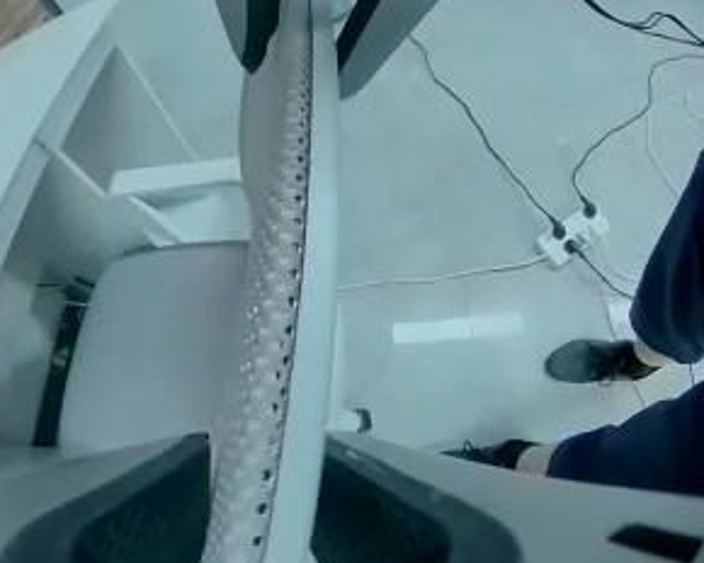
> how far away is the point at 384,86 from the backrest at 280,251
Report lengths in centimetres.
Roughly 135.3cm in a straight line.
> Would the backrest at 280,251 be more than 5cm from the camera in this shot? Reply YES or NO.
YES
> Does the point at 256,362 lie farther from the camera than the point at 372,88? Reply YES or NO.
NO
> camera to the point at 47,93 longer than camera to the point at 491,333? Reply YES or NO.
NO
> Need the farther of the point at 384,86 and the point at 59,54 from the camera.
I think the point at 384,86.
